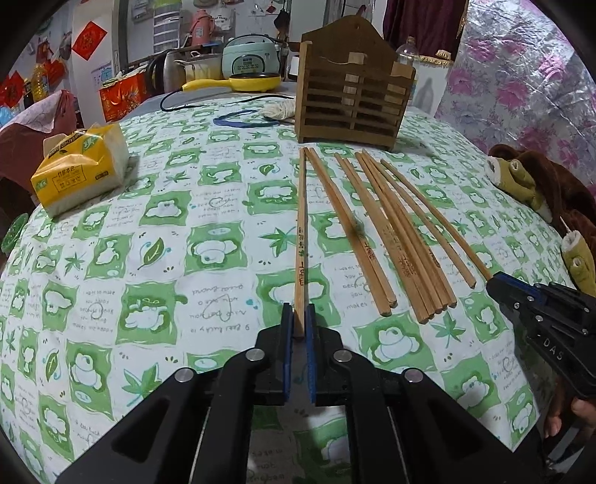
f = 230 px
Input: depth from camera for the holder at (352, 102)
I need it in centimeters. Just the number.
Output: 23.7
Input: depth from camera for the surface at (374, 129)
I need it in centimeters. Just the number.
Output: 26.8
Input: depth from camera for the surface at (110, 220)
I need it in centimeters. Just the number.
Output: 15.5
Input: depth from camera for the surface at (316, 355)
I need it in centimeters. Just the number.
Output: 7.8
